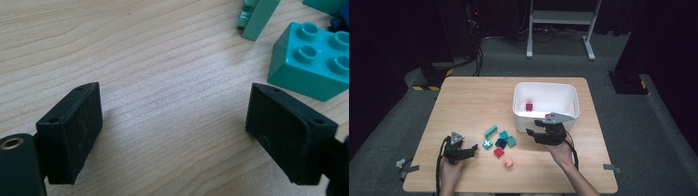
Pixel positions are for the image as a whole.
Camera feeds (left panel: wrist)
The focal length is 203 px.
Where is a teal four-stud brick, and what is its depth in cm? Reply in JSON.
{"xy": [314, 60], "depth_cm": 9.8}
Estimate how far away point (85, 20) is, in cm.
13.9
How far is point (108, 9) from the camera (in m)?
0.14
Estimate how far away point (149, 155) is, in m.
0.10
